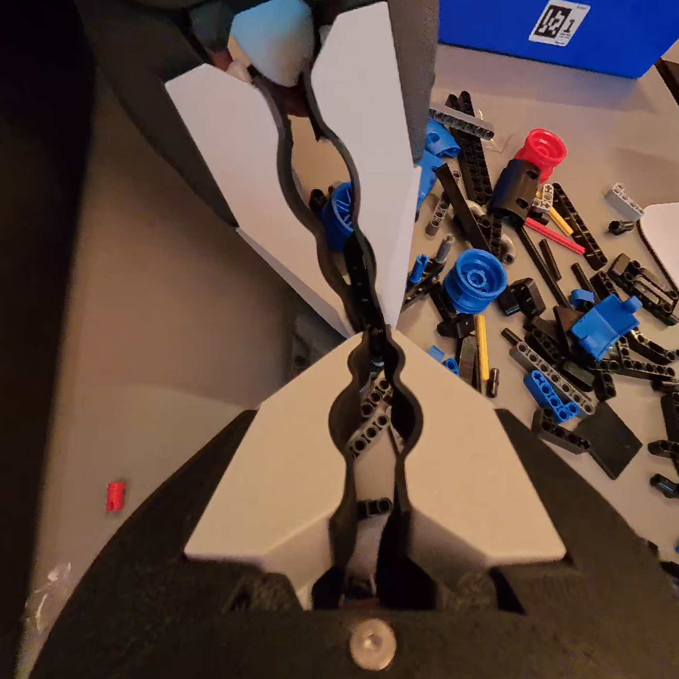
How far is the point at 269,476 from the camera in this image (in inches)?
3.01

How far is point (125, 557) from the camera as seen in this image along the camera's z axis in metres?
0.064

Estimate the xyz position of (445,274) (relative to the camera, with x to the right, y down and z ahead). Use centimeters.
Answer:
(6.5, -3.8, 23.3)

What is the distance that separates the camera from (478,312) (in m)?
0.220

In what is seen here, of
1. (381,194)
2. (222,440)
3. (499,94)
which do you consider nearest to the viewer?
(222,440)

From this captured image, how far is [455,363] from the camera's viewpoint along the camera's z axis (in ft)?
0.631

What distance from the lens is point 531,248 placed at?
0.250 meters

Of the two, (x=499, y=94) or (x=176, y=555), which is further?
(x=499, y=94)

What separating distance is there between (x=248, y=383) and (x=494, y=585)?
14.3 centimetres

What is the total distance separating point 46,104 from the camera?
8.31 inches

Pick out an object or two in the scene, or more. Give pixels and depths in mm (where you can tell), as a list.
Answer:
- blue wheel (473, 280): 219 mm
- beam (360, 280)

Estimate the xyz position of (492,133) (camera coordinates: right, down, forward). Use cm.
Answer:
(11.0, -14.4, 28.1)

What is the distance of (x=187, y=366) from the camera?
0.592ft

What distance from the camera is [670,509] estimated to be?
187mm

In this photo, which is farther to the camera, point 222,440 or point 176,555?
point 222,440

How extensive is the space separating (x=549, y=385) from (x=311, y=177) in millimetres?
182

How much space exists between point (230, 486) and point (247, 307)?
0.134 m
